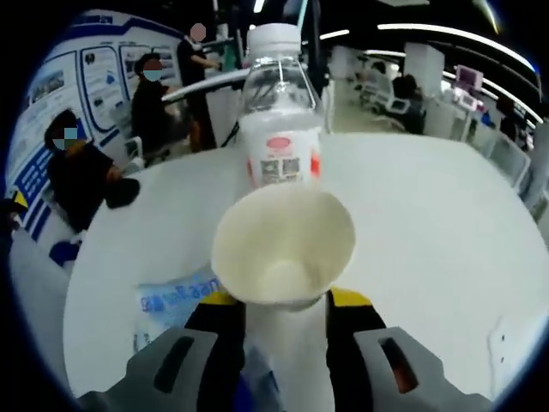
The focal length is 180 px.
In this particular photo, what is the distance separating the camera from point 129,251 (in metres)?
0.170

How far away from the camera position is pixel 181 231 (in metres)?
0.191

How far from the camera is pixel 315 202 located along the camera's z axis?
0.339ft

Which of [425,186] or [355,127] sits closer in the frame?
[425,186]

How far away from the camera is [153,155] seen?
1.208 meters

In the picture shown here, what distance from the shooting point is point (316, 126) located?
103 millimetres

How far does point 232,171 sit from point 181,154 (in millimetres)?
1585

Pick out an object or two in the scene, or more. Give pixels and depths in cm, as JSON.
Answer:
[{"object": "paper cup", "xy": [283, 245], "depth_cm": 12.0}, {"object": "bottle", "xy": [279, 129], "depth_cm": 9.7}]

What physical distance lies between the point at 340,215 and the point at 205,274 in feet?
0.376

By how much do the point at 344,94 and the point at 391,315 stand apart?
465.7 centimetres

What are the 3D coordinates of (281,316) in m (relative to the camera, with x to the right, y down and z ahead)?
(-0.001, 0.084, 0.126)

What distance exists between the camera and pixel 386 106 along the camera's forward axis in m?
2.124

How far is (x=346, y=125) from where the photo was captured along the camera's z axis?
2.402 m

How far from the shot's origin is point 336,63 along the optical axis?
3.326 m

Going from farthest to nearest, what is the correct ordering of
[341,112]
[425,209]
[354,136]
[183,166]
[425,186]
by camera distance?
[341,112] > [354,136] > [183,166] > [425,186] > [425,209]

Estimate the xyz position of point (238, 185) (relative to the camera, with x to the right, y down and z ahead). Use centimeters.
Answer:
(-6.3, -3.3, 24.6)

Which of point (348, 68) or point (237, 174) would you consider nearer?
point (237, 174)

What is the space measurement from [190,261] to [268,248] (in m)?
0.100
